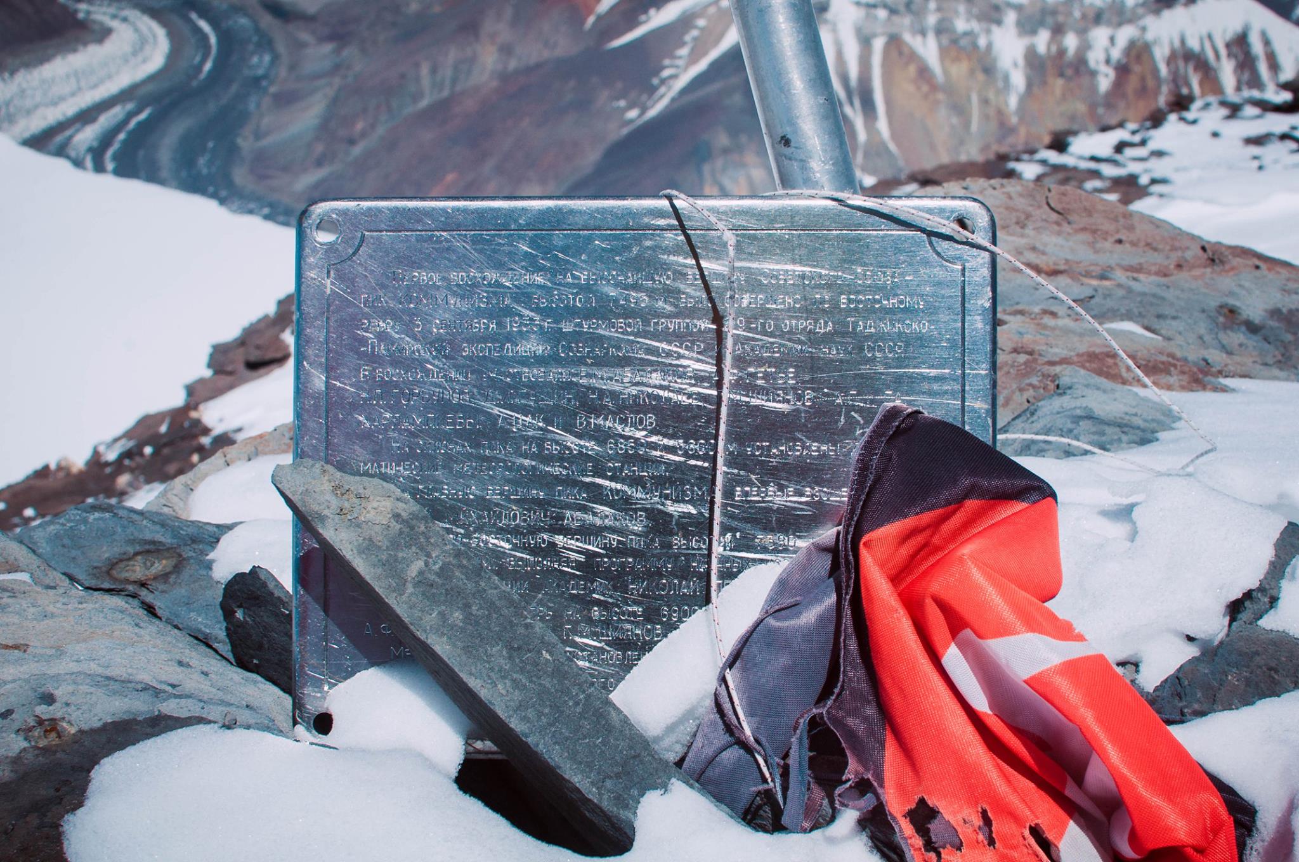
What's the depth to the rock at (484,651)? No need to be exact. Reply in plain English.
The camera is separated from the rock at (484,651) by 506 mm.
